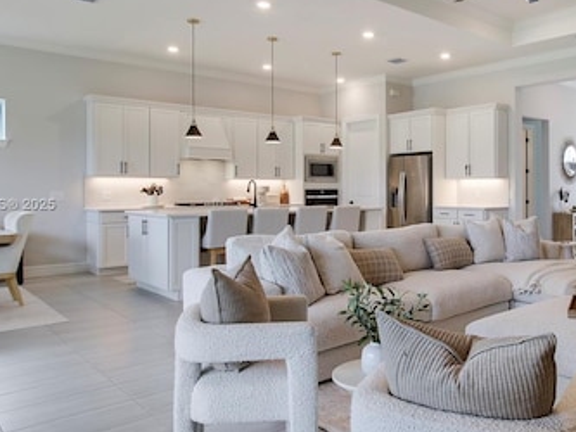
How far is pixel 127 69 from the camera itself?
27.5 feet

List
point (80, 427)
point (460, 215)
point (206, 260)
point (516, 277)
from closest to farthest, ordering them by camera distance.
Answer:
point (80, 427) → point (516, 277) → point (206, 260) → point (460, 215)

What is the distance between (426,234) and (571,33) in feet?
11.3

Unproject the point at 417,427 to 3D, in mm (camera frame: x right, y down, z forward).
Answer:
(299, 484, 1198)

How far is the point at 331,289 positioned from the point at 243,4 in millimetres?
3458

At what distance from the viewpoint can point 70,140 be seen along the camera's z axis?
8.02 meters

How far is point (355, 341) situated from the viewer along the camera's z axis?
3363 mm

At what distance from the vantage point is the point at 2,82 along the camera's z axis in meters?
7.63

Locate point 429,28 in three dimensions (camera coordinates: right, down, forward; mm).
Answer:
(1692, -2238, 6132)

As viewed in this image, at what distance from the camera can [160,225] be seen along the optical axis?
20.5 ft

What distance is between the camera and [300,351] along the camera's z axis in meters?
2.07

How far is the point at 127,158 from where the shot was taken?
318 inches

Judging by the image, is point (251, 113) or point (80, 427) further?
point (251, 113)

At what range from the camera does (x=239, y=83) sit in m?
9.27

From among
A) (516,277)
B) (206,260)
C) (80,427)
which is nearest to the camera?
(80,427)

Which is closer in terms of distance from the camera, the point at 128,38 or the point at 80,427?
the point at 80,427

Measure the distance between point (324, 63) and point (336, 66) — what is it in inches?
10.7

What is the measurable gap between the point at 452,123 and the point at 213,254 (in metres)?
4.22

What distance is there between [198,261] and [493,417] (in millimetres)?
5330

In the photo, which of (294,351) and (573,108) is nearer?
(294,351)

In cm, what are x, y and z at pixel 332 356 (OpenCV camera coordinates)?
(29, 86, 330)

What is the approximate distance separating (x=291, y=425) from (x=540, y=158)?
323 inches

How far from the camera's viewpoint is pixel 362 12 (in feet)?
18.8
